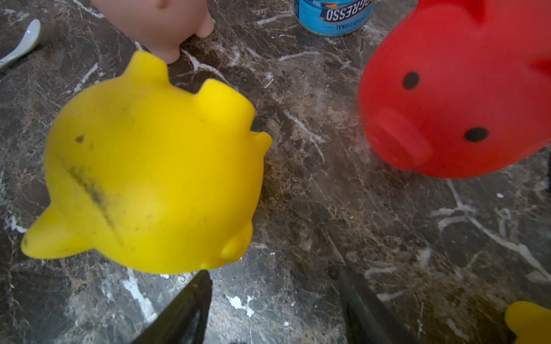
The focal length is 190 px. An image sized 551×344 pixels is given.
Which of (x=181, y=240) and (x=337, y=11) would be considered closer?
(x=181, y=240)

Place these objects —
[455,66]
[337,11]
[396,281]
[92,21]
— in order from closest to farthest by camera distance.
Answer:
[455,66]
[396,281]
[337,11]
[92,21]

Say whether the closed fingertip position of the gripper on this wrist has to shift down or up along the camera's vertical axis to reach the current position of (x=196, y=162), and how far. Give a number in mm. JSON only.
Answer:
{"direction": "up", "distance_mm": 54}

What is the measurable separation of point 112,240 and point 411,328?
0.19 m

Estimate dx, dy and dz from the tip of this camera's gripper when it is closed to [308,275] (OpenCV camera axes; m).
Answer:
(0.026, 0.026, 0.056)

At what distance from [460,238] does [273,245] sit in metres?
0.14

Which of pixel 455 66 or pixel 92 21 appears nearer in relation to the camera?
pixel 455 66

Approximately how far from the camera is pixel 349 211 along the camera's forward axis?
159 millimetres

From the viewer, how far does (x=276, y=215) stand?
16.4 centimetres

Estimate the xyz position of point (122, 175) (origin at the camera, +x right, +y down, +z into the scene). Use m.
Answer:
(-0.060, 0.002, 0.076)

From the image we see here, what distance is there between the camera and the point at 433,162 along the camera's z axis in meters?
0.11

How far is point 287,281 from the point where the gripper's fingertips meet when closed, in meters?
0.06

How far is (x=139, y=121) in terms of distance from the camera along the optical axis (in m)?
0.08

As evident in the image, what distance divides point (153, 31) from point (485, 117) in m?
0.24

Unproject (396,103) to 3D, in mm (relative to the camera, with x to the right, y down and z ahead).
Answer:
(66, -34, 104)

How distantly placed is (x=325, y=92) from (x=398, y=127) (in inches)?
3.79

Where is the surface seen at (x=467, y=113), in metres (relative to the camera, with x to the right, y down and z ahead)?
(0.086, -0.024, 0.086)

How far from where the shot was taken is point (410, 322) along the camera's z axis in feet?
0.45

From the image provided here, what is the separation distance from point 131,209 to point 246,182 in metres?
0.05

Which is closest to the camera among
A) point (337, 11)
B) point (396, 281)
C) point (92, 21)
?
point (396, 281)

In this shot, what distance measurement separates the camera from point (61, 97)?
0.700 feet

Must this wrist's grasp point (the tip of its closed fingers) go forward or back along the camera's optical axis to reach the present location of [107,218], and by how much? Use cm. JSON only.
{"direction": "back", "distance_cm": 1.8}

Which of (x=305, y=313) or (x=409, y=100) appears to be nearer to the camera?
(x=409, y=100)

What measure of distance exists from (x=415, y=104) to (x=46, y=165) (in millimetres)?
175

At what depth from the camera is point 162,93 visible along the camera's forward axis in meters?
0.09

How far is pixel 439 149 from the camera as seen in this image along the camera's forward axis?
0.10 meters

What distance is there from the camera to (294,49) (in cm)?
20.2
